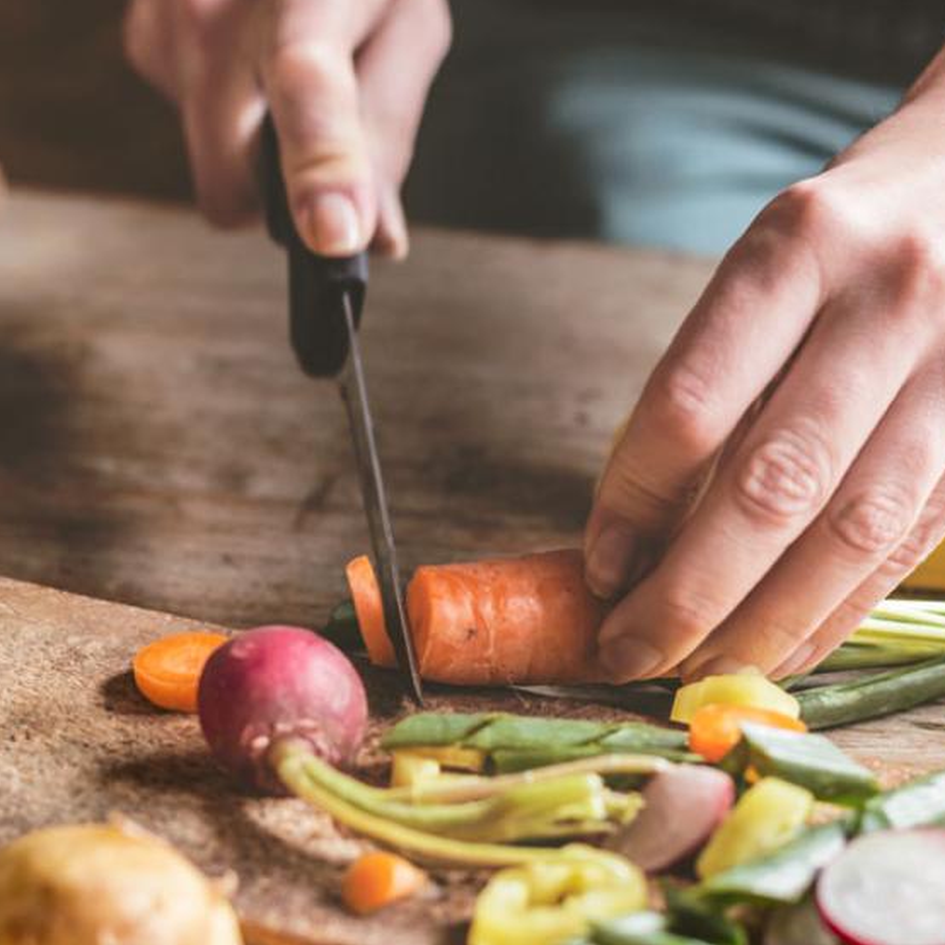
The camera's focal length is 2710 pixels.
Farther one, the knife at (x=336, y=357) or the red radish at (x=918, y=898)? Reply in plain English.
The knife is further.
